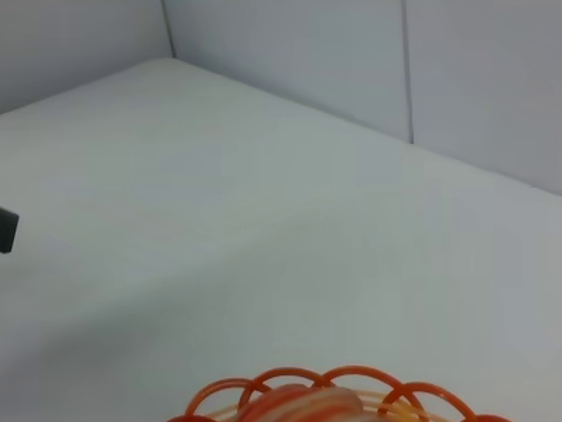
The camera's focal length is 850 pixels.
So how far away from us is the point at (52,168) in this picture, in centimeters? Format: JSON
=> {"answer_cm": 80}
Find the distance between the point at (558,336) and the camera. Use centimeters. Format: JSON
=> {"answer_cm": 48}
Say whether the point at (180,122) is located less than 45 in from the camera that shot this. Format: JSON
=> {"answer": true}
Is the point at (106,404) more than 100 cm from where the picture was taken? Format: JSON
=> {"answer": false}
